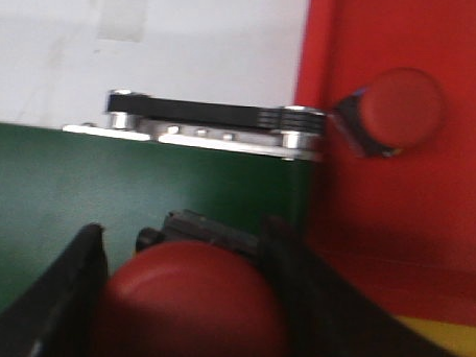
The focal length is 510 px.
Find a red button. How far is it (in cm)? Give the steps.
Position in the image: (401, 108)
Edges: (401, 68), (401, 147)
Apparent span = 147 - 68 = 79 px
Actual span ≈ 3.7 cm
Depth = focal length * actual span / apparent span = 510 * 3.7 / 79 = 23.9 cm
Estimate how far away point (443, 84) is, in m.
0.313
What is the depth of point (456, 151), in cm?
30.7
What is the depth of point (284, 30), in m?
0.328
